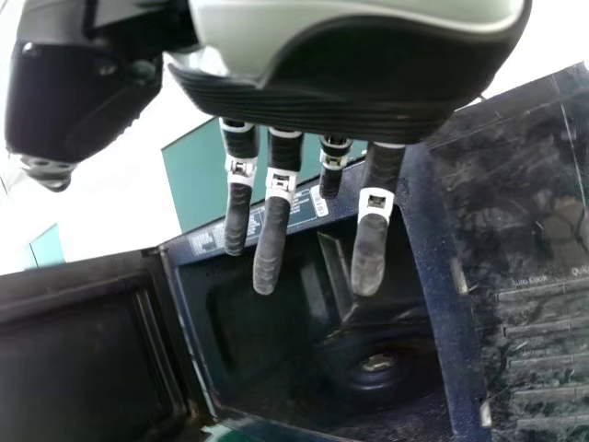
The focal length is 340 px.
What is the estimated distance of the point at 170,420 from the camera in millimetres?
292
